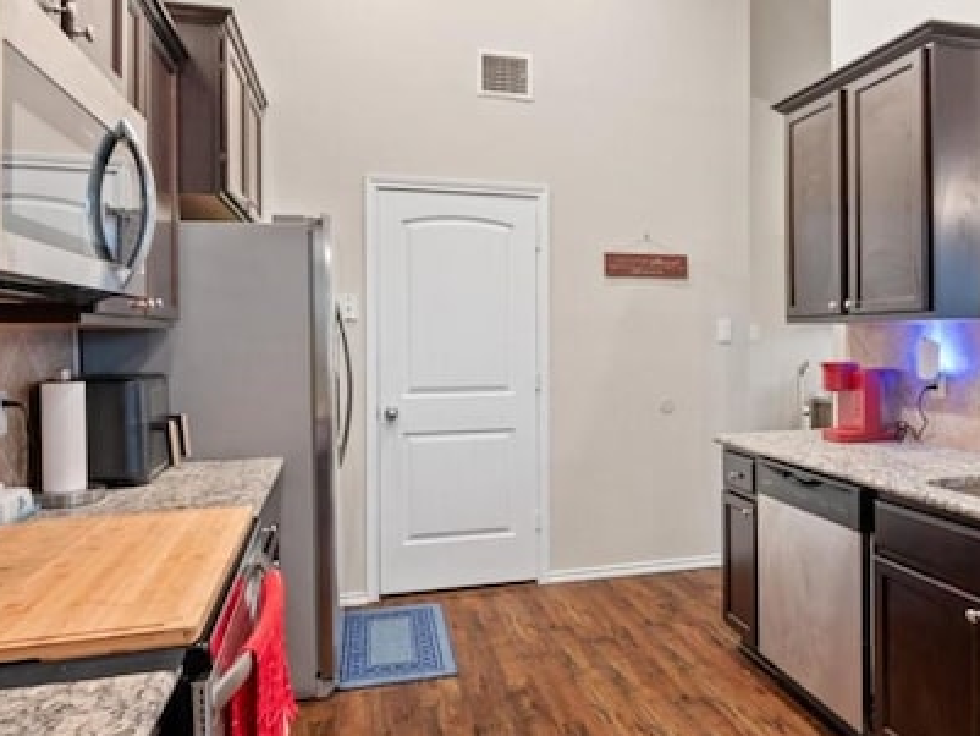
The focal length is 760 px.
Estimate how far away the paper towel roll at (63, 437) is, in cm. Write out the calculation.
Endpoints: (63, 378), (65, 497)
Real span ≈ 32.6 cm
Span in pixels = √((65 − 63)² + (497 − 378)²) = 119 px
Depth = focal length × real span ÷ span in pixels = 760 × 32.6 ÷ 119 = 208.2 cm
